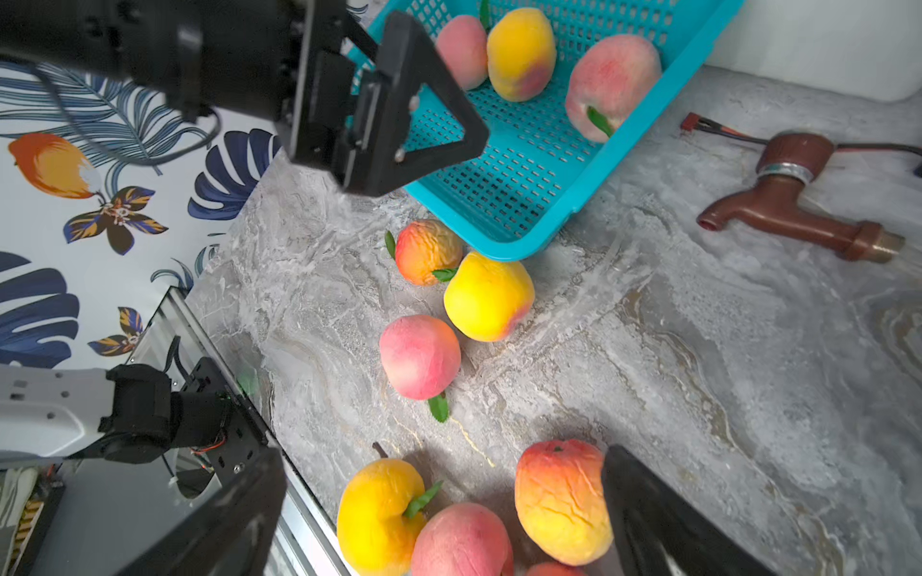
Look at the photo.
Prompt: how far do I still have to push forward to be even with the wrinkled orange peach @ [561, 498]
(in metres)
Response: 0.067

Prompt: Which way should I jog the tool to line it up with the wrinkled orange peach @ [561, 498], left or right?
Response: right

